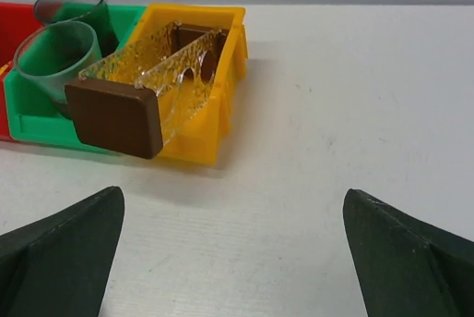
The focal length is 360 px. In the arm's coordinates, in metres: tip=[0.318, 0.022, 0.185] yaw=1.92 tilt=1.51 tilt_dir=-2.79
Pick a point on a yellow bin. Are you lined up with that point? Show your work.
Yellow bin: at (195, 145)
Where the gripper would land if lowered straight down: (262, 310)
Offset right in the picture ≈ -0.057 m
Offset up in the picture ≈ 0.145 m
Picture right, in the arm's axes = (cos(yaw), sin(yaw)) = (cos(1.92), sin(1.92)) = (-0.342, 0.940)
Picture up, in the arm's axes = (-sin(yaw), cos(yaw)) = (-0.940, -0.342)
Move = offset right · picture right + offset up · picture up = -0.057 · (-0.342, 0.940) + 0.145 · (-0.940, -0.342) = (-0.117, -0.103) m
Target = tip + move = (0.318, 0.022) + (-0.117, -0.103) = (0.201, -0.081) m
Length of the move = √((-0.117)² + (-0.103)²) = 0.156 m
Lined up (within 0.02 m)? 0.156 ≥ 0.02, so no
